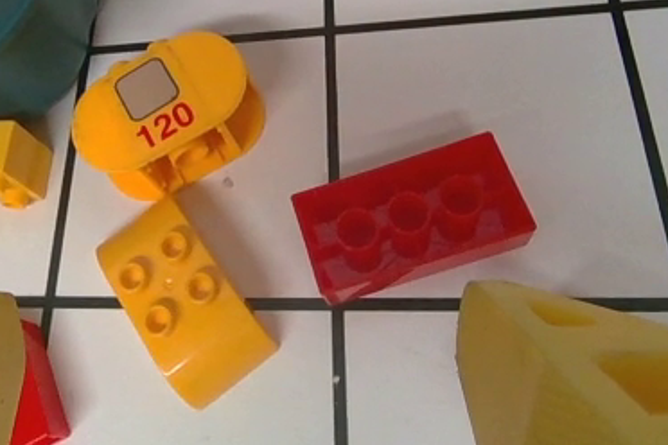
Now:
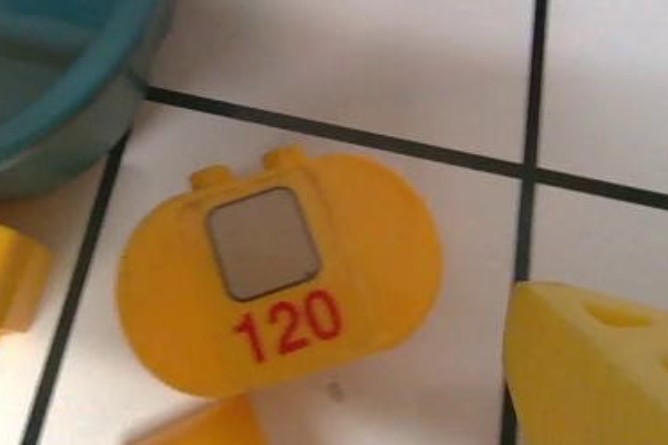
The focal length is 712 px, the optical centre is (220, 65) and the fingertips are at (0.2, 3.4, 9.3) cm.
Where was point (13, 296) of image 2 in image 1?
[35, 175]
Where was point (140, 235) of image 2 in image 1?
[81, 104]
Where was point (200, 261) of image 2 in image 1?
[114, 107]
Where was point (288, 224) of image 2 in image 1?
[159, 76]
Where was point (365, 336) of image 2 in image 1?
[207, 118]
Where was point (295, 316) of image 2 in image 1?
[168, 119]
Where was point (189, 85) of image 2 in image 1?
[116, 39]
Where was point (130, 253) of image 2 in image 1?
[77, 114]
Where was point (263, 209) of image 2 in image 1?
[145, 72]
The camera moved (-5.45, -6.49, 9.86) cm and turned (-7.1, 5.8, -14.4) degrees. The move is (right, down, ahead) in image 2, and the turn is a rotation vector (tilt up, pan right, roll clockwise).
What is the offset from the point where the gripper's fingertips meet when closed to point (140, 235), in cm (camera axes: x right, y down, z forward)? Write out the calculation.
In image 1: (81, 104)
Lens distortion: small
With the camera's turn undone = (81, 104) rotated by (7.1, -5.8, 14.4) degrees = (10, -30)
Shift in y = -30 − 235 = -265 px
Pixels from centre = -30 − 65 = -95 px
Depth = (focal length × move down − pixels from centre × move ahead) ÷ shift = (712 × (-6.49) − (-95) × 9.86) ÷ (-265) = (-4620.88 − (-936.7)) ÷ (-265) = -3684.18 ÷ (-265) = 13.9 cm
Right of the camera = (x − centre x) × depth ÷ focal length = (140 − 220) × 13.9 ÷ 712 = -1.6 cm
Down from the camera = (y − centre y) × depth ÷ focal length = (235 − 65) × 13.9 ÷ 712 = 3.3 cm
Offset = (right, down, depth) − fingertips = (-1.6, 3.3, 13.9) − (0.2, 3.4, 9.3) = (-1.8, -0.1, 4.6) cm
If I closed now, would that point be between the fingertips? no
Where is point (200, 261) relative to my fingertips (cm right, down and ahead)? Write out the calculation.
In image 1: (114, 107)
Lens distortion: small
With the camera's turn undone = (114, 107) rotated by (7.1, -5.8, 14.4) degrees = (43, -18)
Shift in y = -18 − 261 = -279 px
Pixels from centre = -18 − 65 = -83 px
Depth = (focal length × move down − pixels from centre × move ahead) ÷ shift = (712 × (-6.49) − (-83) × 9.86) ÷ (-279) = (-4620.88 − (-818.38)) ÷ (-279) = -3802.5 ÷ (-279) = 13.6 cm
Right of the camera = (x − centre x) × depth ÷ focal length = (200 − 220) × 13.6 ÷ 712 = -0.4 cm
Down from the camera = (y − centre y) × depth ÷ focal length = (261 − 65) × 13.6 ÷ 712 = 3.7 cm
Offset = (right, down, depth) − fingertips = (-0.4, 3.7, 13.6) − (0.2, 3.4, 9.3) = (-0.6, 0.3, 4.3) cm
If I closed now, would that point be between the fingertips? no
